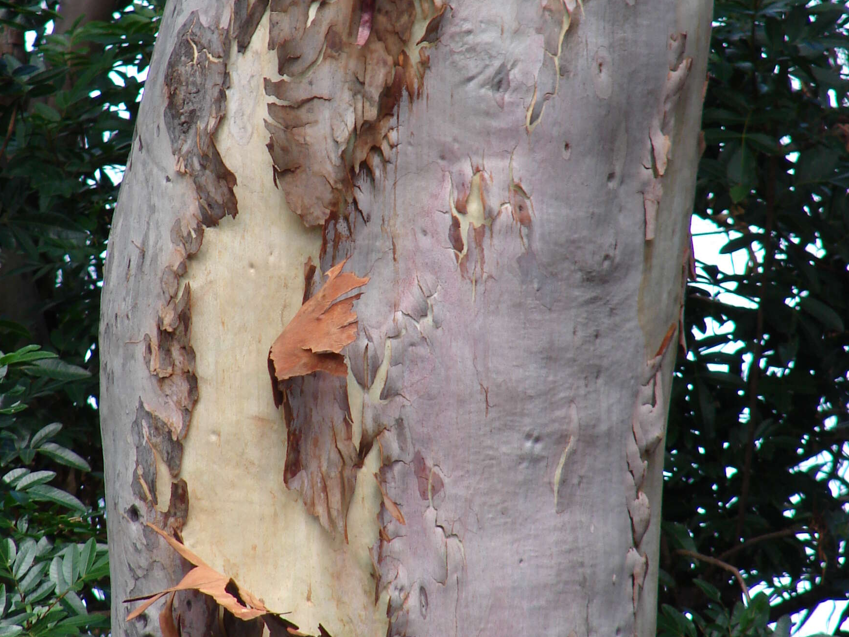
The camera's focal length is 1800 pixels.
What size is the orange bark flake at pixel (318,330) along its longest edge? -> Around 0.13 meters
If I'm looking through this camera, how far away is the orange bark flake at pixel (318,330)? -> Around 1.55 meters
